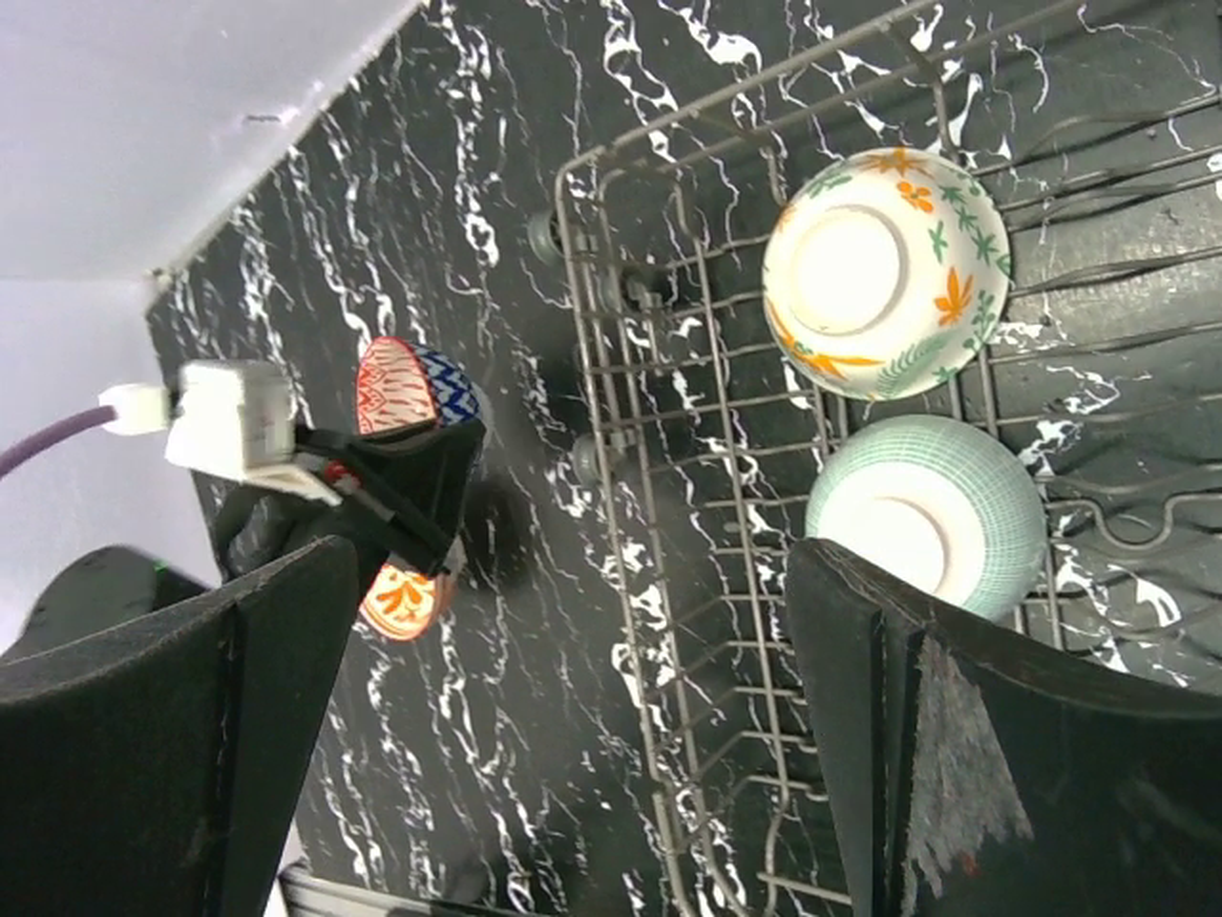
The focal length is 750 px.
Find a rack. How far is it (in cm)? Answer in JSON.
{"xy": [707, 449], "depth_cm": 45.6}
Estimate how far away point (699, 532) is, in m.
0.468
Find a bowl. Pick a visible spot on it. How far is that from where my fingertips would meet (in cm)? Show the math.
Where the fingertips would meet: pixel (571, 550), depth ~ 14.9 cm
Bowl: pixel (888, 253), depth ~ 31.2 cm
Forward = object depth - fingertip depth = 31.2 - 14.9 = 16.3 cm
Right of the fingertips ~ 12.4 cm
Down from the fingertips ~ -10.5 cm
Total distance = sqrt(forward**2 + right**2 + down**2) = sqrt(16.3**2 + 12.4**2 + (-10.5)**2) = 23.0 cm
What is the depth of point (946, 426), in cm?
34.8
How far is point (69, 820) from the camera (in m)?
0.067
